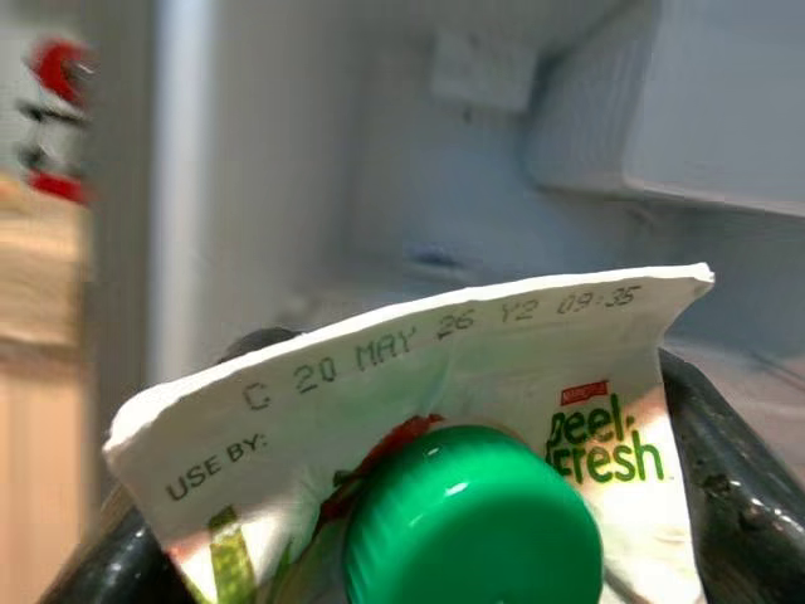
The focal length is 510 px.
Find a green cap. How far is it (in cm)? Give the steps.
Pixel: (472, 522)
Endpoints: (352, 515), (591, 515)
Size in the image = 591 - 352 = 239 px
Real size ≈ 2.9 cm
Distance = focal length × real size / size in the image = 510 × 2.9 / 239 = 6.2 cm
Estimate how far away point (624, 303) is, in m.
0.064
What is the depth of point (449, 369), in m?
0.063
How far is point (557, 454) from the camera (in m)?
0.072
